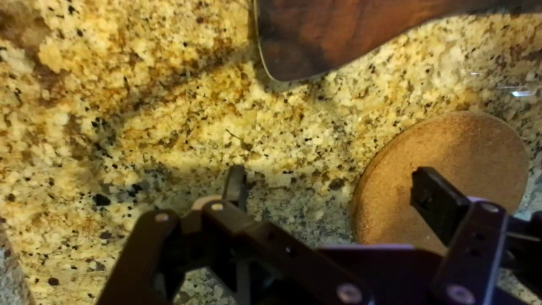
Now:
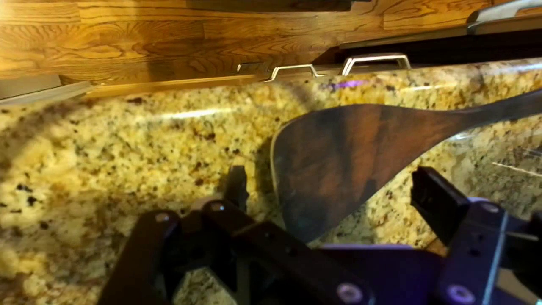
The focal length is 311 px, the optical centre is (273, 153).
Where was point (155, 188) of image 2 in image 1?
[163, 19]
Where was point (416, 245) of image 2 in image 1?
[393, 126]
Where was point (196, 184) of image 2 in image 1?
[197, 23]
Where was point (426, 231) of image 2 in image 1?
[405, 114]
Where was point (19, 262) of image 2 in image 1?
[62, 61]
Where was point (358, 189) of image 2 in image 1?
[336, 48]
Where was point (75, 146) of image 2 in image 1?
out of view
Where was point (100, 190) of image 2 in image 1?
[121, 12]
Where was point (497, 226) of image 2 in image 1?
on the gripper
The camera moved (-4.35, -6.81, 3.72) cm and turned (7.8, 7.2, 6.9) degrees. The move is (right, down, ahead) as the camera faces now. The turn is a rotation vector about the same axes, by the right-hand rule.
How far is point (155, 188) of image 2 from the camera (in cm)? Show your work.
In image 1: (163, 19)
Lens distortion: small
Without the rotation = (163, 19) rotated by (-7.8, -7.2, -6.9) degrees = (110, 77)
Shift in y = 77 - 188 = -111 px
Pixels from centre = 77 - 153 = -76 px
Depth = (focal length * move down - pixels from centre * move ahead) / shift = (311 * (-6.81) - (-76) * 3.72) / (-111) = (-2117.91 - (-282.72)) / (-111) = -1835.19 / (-111) = 16.5 cm
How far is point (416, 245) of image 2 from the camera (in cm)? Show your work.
In image 1: (393, 126)
Lens distortion: small
Without the rotation = (393, 126) rotated by (-7.8, -7.2, -6.9) degrees = (348, 157)
Shift in y = 157 - 245 = -88 px
Pixels from centre = 157 - 153 = 4 px
Depth = (focal length * move down - pixels from centre * move ahead) / shift = (311 * (-6.81) - 4 * 3.72) / (-88) = (-2117.91 - 14.88) / (-88) = -2132.79 / (-88) = 24.2 cm
